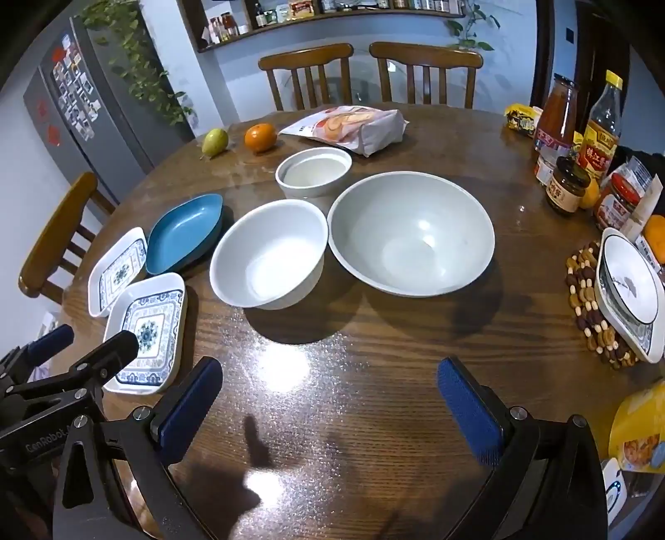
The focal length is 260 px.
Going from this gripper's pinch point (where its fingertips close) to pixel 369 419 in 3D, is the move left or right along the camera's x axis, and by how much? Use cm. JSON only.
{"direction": "right", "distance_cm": 2.9}

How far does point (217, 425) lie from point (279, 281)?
152 millimetres

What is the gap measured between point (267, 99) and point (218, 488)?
5.354ft

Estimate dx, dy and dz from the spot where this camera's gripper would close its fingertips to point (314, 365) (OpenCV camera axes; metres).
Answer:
(-0.014, 0.031, 0.076)

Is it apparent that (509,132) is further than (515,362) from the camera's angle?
Yes

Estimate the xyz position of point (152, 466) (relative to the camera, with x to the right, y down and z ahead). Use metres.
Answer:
(-0.047, 0.048, 0.043)

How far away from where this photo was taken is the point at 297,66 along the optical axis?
85.3 cm

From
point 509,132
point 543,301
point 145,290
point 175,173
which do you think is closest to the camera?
point 543,301

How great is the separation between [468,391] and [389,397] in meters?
0.11

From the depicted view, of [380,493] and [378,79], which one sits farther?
[378,79]

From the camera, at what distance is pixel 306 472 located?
157 millimetres

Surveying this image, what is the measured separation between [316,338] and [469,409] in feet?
0.51

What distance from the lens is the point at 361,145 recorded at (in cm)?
32.8

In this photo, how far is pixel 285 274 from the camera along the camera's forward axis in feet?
0.83

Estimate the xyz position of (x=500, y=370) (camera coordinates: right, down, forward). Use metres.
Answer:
(0.143, 0.073, 0.172)

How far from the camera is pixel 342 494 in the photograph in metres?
0.14

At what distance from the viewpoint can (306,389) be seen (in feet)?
0.64

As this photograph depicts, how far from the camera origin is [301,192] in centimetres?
23.9

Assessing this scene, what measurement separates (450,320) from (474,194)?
189 millimetres

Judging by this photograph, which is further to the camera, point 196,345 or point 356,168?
point 356,168

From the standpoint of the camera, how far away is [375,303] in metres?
0.23

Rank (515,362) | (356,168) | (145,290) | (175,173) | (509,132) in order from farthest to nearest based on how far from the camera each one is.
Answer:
(175,173)
(509,132)
(356,168)
(145,290)
(515,362)

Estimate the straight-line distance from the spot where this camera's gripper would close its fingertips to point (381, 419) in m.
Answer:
0.09

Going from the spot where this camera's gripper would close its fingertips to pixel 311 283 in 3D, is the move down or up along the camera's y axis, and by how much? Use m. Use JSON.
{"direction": "up", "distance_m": 0.037}

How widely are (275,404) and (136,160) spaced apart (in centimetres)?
136.1

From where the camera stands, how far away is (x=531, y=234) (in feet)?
0.78

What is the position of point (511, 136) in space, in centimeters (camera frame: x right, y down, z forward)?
(37.8, -30.8, 36.8)
